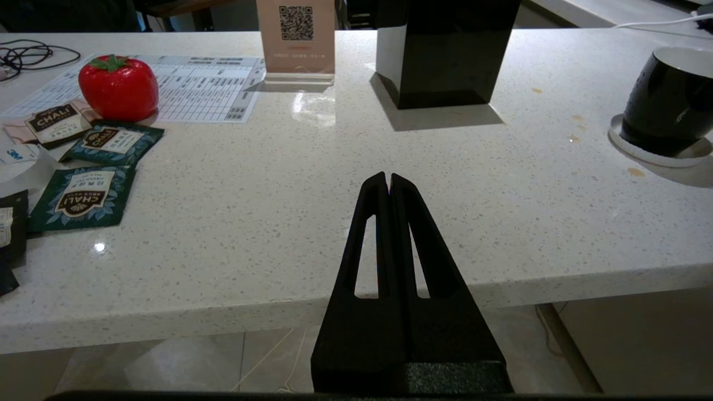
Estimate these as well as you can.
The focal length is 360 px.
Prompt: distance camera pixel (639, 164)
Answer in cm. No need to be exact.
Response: 40cm

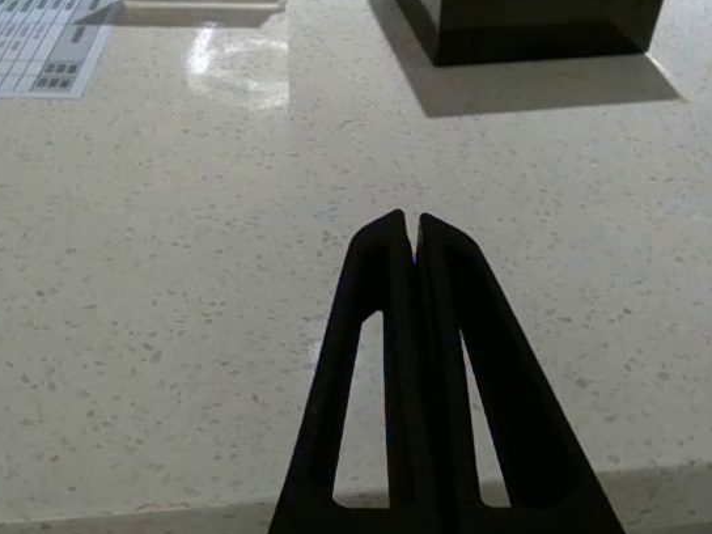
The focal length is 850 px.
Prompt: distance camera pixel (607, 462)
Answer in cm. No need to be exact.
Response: 28cm

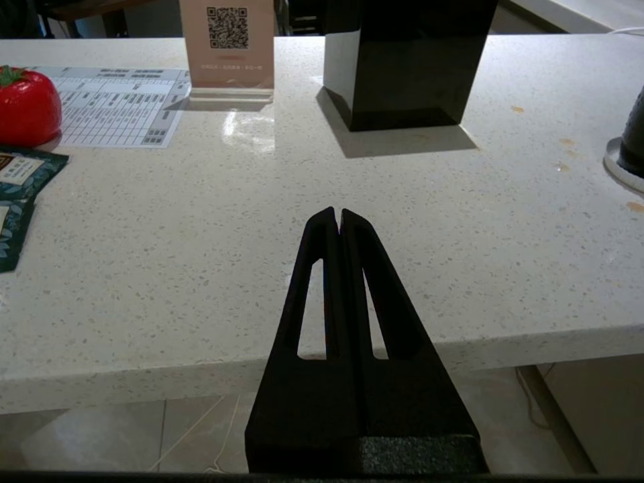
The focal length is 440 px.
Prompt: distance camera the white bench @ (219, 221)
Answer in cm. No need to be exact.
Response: 36cm

